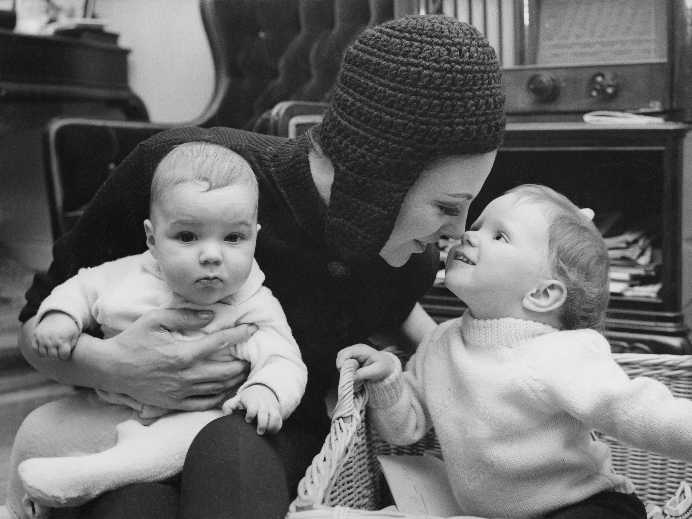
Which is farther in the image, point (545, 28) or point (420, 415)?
point (545, 28)

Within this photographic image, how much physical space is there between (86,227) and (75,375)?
239 mm

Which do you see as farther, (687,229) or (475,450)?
(687,229)

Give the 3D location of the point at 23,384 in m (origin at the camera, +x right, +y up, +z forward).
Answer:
(-0.58, -0.23, 1.29)

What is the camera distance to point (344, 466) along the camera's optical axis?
1.02m

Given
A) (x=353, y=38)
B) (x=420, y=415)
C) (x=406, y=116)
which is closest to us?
(x=406, y=116)

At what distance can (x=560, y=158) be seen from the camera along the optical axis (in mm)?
1529

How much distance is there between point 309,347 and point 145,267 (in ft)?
0.92

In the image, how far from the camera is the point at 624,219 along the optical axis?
1.56m

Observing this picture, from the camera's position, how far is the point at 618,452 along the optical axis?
4.14 feet

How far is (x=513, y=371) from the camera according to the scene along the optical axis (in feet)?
3.23

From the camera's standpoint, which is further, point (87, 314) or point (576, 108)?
point (576, 108)

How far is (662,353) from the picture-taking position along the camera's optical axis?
1517 mm

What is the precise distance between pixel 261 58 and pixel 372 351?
1102mm

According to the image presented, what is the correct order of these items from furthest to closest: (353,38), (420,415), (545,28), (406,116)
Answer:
1. (353,38)
2. (545,28)
3. (420,415)
4. (406,116)

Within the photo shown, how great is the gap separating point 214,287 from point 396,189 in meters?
0.27

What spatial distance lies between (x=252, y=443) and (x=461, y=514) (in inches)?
15.9

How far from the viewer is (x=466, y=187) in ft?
3.20

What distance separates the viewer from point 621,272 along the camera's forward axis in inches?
62.6

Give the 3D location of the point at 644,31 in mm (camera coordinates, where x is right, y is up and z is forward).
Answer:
(618, 472, 1477)

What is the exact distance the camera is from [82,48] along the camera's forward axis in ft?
6.78

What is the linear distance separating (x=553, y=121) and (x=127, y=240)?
3.33 ft

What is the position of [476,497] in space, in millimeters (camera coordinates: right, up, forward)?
(186, -341, 1022)
